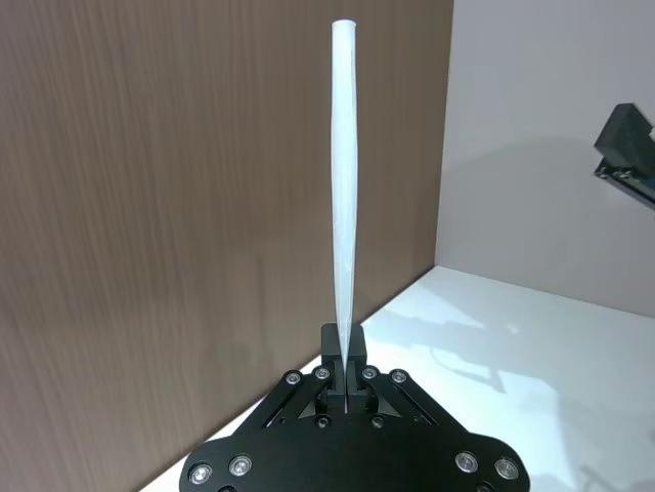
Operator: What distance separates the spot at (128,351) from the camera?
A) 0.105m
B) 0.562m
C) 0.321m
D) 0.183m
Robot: C)
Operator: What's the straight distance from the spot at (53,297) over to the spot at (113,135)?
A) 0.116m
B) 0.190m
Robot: A)
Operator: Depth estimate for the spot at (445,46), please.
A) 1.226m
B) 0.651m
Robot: B)
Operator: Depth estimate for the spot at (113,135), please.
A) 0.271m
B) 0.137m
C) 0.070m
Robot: A)
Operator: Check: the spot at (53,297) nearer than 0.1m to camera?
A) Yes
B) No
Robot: B)
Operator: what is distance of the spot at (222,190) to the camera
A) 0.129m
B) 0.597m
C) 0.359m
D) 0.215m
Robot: C)
